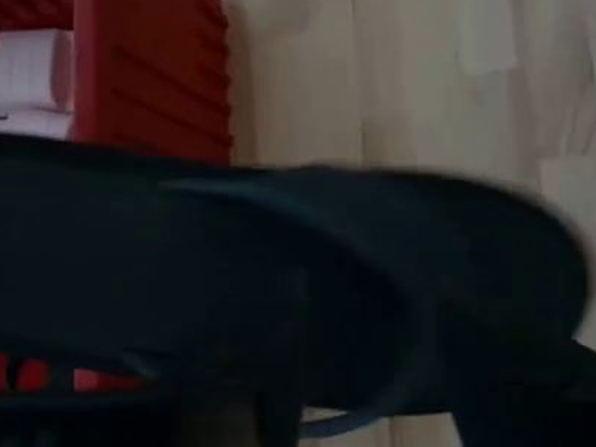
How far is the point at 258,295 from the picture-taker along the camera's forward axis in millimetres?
179

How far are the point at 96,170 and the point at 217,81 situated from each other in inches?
12.15

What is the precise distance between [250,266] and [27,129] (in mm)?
456

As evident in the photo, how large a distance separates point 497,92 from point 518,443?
0.367m

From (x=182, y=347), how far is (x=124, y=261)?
40mm

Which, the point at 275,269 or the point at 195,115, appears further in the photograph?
the point at 195,115

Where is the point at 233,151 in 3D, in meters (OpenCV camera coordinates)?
(-0.064, -0.073, 0.488)

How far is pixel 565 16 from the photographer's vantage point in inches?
14.16

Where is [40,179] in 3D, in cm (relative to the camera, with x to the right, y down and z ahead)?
(-10.0, -1.7, 19.1)

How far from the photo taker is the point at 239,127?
48.8cm

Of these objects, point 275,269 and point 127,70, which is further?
point 127,70

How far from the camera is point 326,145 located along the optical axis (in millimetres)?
443

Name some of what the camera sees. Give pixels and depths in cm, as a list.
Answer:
- flat black thong flip-flop (236, 283): 18.2 cm

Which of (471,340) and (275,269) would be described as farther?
(275,269)

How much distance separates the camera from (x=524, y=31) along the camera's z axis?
373mm

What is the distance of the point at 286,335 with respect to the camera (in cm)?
7.6

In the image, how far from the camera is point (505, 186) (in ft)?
1.213

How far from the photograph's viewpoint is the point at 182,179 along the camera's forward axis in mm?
189
